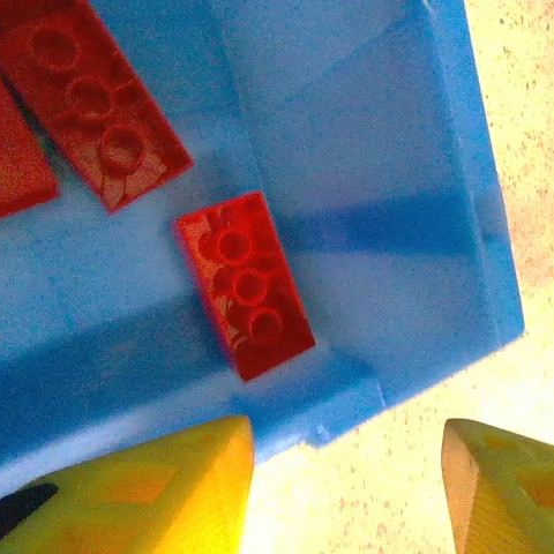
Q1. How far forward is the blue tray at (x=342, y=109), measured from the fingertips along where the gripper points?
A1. Still 7.4 centimeters.

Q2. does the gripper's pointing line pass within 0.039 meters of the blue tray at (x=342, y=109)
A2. No.

